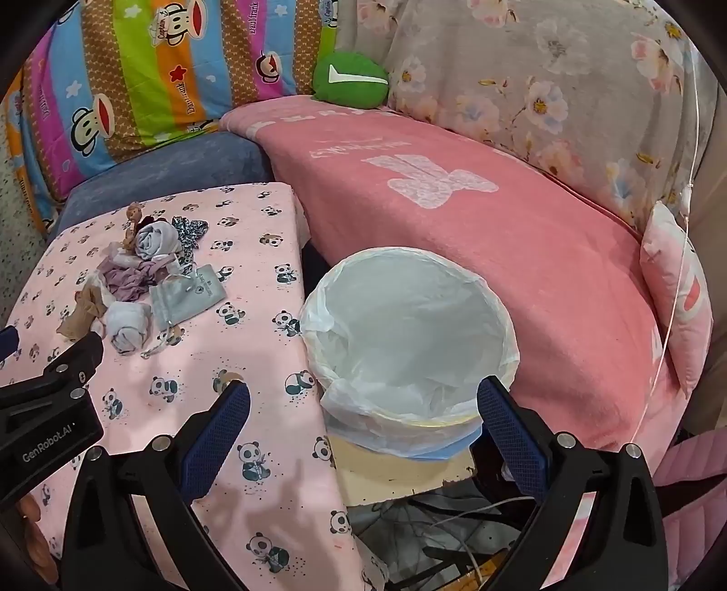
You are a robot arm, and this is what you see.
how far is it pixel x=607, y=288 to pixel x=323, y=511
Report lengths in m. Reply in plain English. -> Approximately 0.523 m.
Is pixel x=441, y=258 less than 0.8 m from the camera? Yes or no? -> Yes
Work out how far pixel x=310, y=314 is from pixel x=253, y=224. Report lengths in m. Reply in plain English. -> Close to 0.223 m.
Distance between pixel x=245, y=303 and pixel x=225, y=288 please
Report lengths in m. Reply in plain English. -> The distance is about 0.039 m.
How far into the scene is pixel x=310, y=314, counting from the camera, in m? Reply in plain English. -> Approximately 0.280 m.
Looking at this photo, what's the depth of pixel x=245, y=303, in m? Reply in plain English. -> Pixel x=245, y=303 sits about 0.302 m away.
